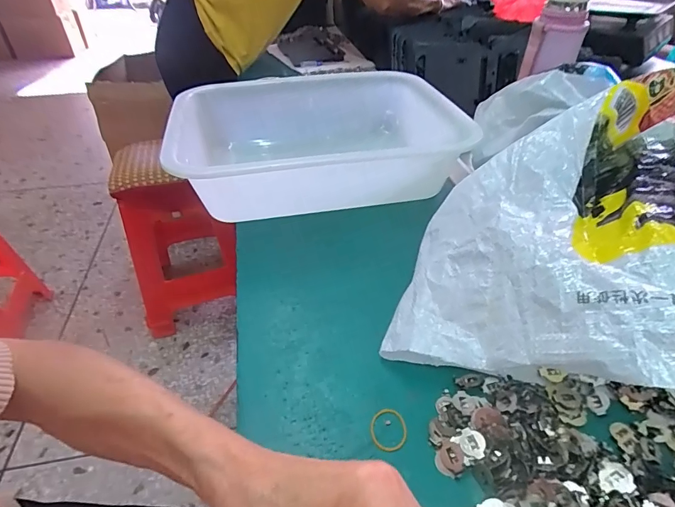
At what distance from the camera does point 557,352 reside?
0.26m

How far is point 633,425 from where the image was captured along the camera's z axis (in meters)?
0.29

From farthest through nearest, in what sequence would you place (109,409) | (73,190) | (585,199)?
(73,190)
(585,199)
(109,409)

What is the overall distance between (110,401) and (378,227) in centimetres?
36.1

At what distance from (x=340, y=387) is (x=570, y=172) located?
10.70 inches

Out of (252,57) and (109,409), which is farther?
(252,57)

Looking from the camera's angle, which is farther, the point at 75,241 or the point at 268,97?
the point at 75,241

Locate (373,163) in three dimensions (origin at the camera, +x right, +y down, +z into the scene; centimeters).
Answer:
(3.9, -10.0, 44.6)

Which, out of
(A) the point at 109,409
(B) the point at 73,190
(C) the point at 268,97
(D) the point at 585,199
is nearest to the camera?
(A) the point at 109,409

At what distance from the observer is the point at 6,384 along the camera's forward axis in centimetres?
26.5

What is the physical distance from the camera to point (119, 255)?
1.73 m

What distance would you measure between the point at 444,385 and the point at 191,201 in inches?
38.17

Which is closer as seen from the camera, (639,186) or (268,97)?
(639,186)

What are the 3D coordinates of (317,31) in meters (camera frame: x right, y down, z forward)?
(-0.061, -0.693, 1.260)

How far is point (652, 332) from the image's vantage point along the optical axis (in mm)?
231

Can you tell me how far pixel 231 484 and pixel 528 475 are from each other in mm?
185

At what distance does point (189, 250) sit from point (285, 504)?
1.68 metres

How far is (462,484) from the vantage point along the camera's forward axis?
0.26m

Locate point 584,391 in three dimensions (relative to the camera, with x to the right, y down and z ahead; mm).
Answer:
(193, 108, 313)

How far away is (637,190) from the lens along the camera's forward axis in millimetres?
306

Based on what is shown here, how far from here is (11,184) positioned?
2.30m

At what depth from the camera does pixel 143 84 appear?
143.7 centimetres

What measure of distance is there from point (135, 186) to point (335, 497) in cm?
110.8
